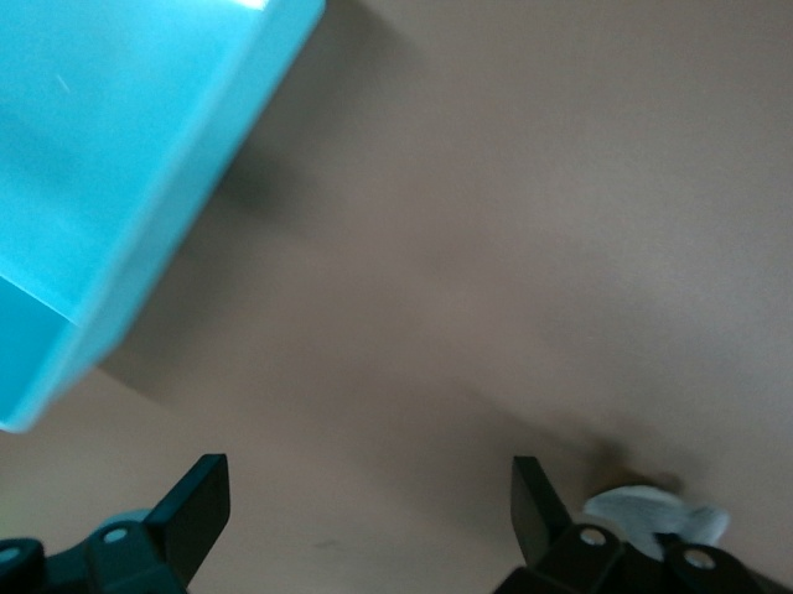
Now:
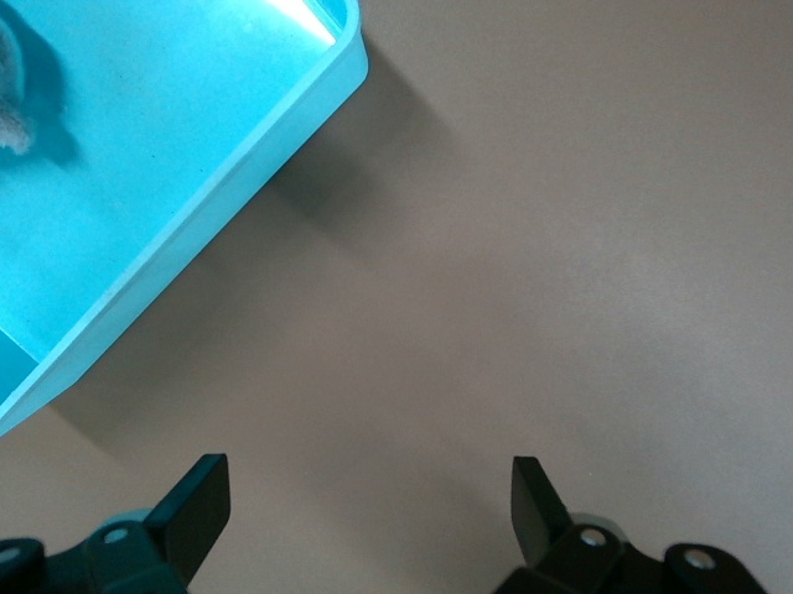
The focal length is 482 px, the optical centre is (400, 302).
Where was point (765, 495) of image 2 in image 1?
[745, 323]
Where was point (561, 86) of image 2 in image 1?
out of view
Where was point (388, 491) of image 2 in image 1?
[414, 387]
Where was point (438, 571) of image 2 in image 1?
[472, 452]
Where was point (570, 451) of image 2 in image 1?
[568, 316]
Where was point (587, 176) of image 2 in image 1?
[535, 59]
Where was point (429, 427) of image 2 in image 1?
[439, 319]
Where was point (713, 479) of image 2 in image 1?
[698, 318]
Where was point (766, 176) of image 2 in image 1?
[692, 27]
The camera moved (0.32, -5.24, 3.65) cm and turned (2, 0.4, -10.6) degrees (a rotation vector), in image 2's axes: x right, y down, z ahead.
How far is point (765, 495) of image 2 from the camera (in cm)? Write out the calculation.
In image 1: (745, 323)
Lens distortion: small
Corrected for the turn = (745, 323) rotated by (-2, -0.4, 10.6) degrees = (730, 402)
Shift in y = 402 - 495 = -93 px
Pixels from centre = 402 - 302 = 100 px
Depth = (focal length × move down - pixels from centre × move ahead) / shift = (482 × (-5.24) - 100 × 3.65) / (-93) = (-2525.68 - 365) / (-93) = -2890.68 / (-93) = 31.1 cm
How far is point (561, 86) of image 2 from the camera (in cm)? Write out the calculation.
In image 1: out of view, so can't triangulate
Depth ≈ 25.1 cm
